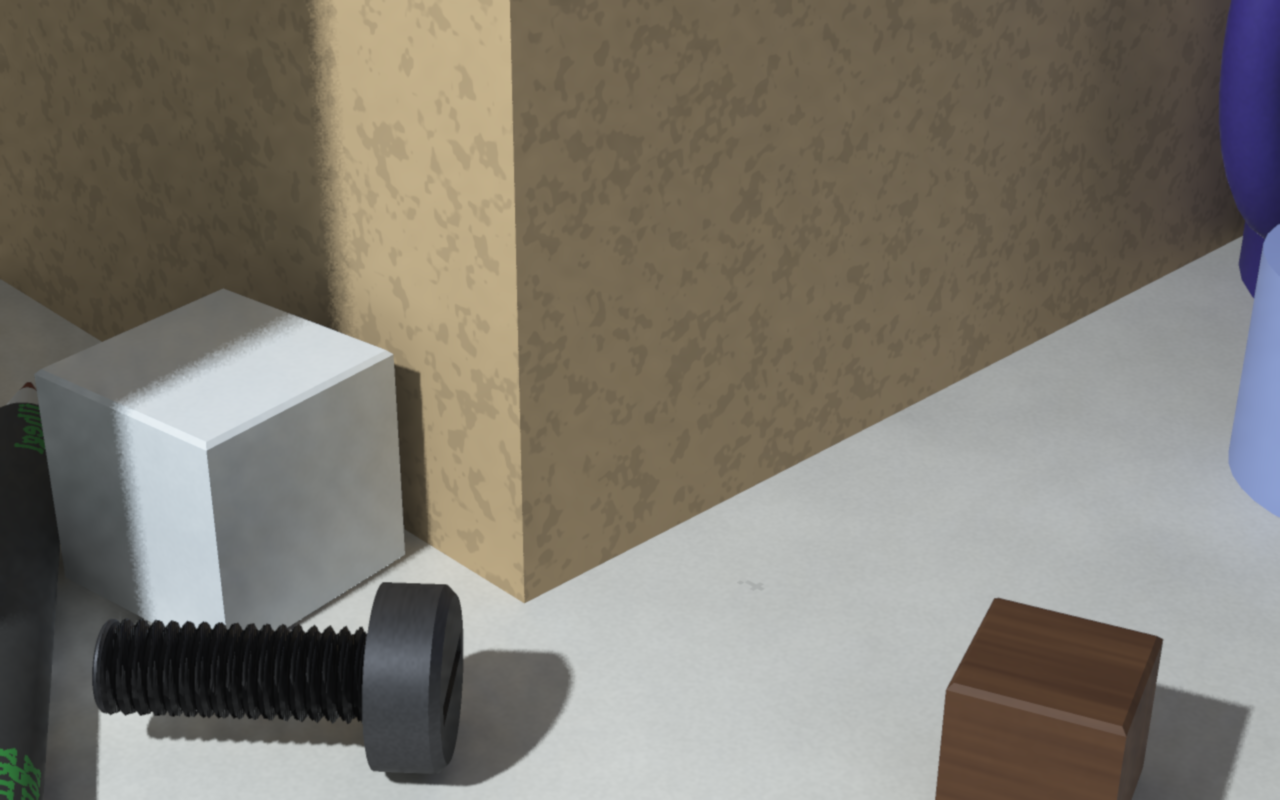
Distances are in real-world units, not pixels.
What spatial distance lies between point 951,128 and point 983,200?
0.018m

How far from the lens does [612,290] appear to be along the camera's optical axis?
26.6 centimetres

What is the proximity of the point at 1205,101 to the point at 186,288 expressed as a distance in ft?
0.605

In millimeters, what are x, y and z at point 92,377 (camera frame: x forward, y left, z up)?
(262, 72, 3)

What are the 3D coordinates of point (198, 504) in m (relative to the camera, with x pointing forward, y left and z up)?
(0.252, 0.056, -0.013)

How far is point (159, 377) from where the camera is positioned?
0.262 metres

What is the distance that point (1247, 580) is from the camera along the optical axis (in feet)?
0.926

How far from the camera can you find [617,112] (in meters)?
0.255

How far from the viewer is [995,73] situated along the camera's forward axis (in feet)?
1.022

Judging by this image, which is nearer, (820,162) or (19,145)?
(820,162)

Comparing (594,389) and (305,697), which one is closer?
(305,697)

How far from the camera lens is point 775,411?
0.302 m

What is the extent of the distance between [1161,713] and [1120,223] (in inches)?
4.92

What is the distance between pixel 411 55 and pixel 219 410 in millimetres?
51

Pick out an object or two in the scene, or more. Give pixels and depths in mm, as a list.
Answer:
- bolt (305, 673): 237 mm
- block (224, 464): 250 mm

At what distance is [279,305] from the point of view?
0.298 m

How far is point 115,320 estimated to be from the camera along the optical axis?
1.114 feet

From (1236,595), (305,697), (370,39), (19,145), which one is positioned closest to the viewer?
(305,697)
